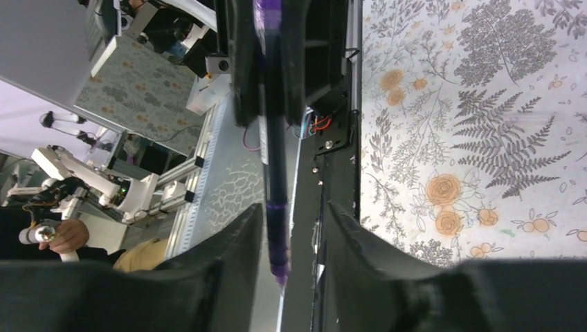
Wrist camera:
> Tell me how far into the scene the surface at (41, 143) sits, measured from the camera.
264.6 centimetres
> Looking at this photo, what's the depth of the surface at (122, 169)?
205.7 centimetres
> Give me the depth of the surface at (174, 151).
228.0 centimetres
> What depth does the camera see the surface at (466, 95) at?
38.2 centimetres
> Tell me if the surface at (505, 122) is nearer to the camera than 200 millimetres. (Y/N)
N
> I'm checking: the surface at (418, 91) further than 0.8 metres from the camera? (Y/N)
N
